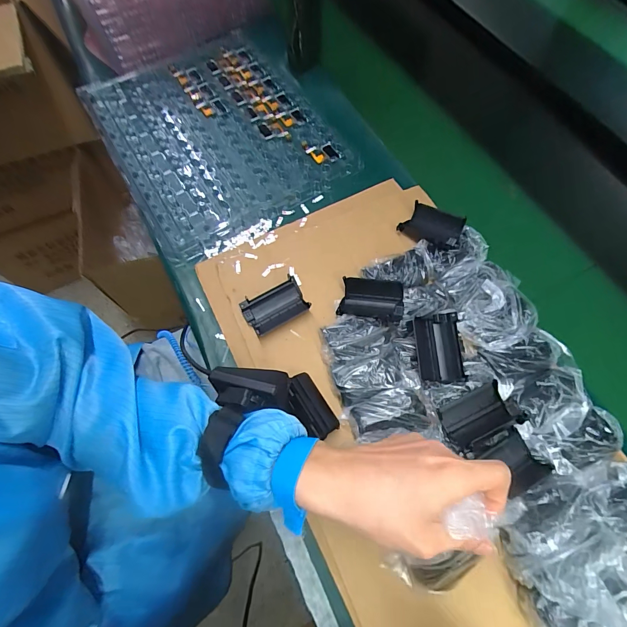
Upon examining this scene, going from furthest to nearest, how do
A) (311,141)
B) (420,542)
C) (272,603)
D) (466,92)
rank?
(466,92) > (272,603) > (311,141) > (420,542)

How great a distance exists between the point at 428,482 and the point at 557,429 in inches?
7.30

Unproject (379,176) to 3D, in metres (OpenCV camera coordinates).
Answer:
(0.095, -0.197, 0.501)

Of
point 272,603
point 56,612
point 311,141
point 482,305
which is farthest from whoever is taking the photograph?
point 272,603

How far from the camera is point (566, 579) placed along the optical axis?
0.866 feet

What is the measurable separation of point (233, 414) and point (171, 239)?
0.890 feet

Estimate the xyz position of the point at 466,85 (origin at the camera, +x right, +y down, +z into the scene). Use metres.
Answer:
(0.510, -0.760, 1.161)

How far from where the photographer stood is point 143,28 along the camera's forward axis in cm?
56.3

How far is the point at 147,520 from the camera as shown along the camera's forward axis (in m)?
0.395

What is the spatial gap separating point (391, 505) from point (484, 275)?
0.278m

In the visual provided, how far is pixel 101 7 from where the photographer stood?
1.736 ft

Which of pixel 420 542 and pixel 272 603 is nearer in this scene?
pixel 420 542

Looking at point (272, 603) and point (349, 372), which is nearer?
point (349, 372)

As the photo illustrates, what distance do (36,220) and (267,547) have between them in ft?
3.729

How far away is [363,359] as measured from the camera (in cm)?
37.2

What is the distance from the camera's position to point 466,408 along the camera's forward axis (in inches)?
13.59

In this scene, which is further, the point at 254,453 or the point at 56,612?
the point at 56,612

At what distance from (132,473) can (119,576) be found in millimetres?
189

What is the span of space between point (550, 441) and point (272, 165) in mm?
478

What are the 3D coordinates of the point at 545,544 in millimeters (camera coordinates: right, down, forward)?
(188, 187, 282)

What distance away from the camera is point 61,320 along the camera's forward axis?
303mm

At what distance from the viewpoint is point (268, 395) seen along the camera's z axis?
0.301 metres

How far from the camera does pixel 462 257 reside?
0.413 m
